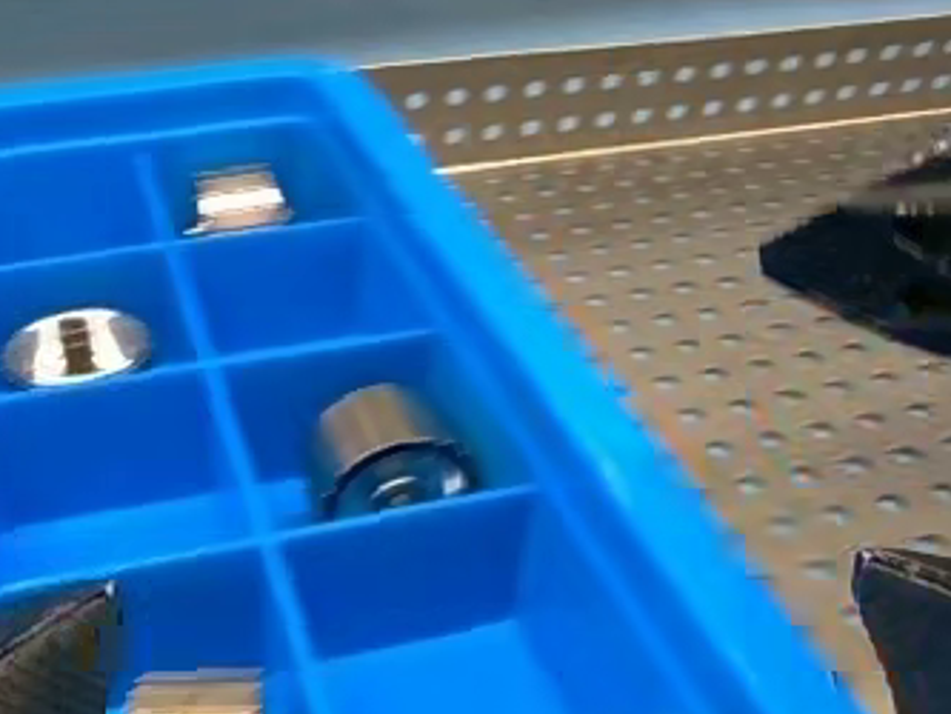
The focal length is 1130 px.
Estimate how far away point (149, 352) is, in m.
0.26
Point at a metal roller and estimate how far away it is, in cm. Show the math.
Pixel: (384, 455)
Edges: (312, 460), (447, 434)
Apparent span = √((447 − 312)² + (460 − 434)²) = 137 px
Real span ≈ 2.7 cm
Distance from the camera = focal length × real span / apparent span = 1130 × 2.7 / 137 = 22.3 cm
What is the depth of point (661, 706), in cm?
17.2
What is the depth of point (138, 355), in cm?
25.8
